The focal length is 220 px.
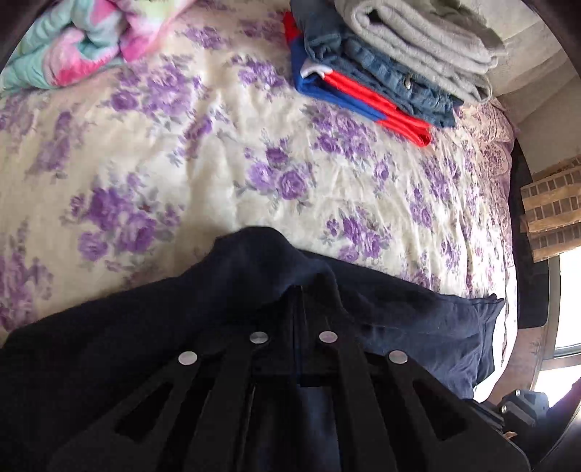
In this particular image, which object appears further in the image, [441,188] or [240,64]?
[441,188]

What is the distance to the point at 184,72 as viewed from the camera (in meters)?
0.118

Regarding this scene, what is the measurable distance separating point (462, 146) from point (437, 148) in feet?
0.608

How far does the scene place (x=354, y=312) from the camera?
0.128 metres

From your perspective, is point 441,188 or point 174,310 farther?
point 441,188

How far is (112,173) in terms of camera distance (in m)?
0.087

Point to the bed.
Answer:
[218,145]

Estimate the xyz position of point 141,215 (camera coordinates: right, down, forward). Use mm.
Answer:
(-76, -12, 97)

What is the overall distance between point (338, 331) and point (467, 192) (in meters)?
0.423

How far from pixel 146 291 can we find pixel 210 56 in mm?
182

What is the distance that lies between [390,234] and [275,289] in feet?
0.419

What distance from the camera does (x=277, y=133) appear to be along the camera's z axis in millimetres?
152

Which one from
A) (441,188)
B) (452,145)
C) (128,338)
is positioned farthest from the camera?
(452,145)

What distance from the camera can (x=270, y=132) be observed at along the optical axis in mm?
150

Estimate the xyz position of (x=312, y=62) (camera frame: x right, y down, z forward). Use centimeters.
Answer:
(2.1, -15.5, 15.2)

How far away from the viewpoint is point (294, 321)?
91 millimetres

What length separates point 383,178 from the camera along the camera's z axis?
195mm

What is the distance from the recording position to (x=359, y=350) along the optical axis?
0.225ft
